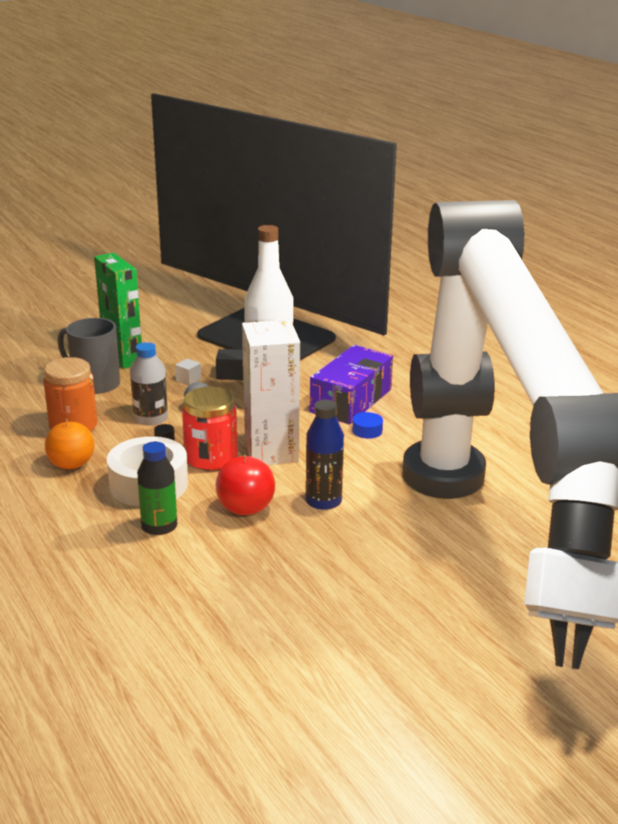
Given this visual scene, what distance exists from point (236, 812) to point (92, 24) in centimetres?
456.6

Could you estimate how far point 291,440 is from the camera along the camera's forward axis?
156.4 cm

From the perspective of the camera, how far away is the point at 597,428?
3.433 feet

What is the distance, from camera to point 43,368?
1.844m

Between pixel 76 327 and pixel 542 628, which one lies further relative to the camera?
pixel 76 327

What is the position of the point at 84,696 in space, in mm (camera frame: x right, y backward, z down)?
(-246, -1158, 311)

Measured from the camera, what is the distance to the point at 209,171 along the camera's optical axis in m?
1.887

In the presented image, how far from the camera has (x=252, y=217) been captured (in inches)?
73.44

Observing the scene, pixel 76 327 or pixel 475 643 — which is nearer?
pixel 475 643

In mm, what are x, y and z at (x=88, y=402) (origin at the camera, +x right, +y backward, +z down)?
(-339, -1625, -14)

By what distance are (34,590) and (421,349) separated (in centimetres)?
88.6

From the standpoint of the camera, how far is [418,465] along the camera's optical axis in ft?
4.971

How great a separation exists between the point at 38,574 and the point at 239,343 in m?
0.701

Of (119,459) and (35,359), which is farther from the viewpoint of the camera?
(35,359)

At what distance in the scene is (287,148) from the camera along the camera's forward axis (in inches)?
69.15

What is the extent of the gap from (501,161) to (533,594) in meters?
2.183

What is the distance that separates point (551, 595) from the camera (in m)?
1.035
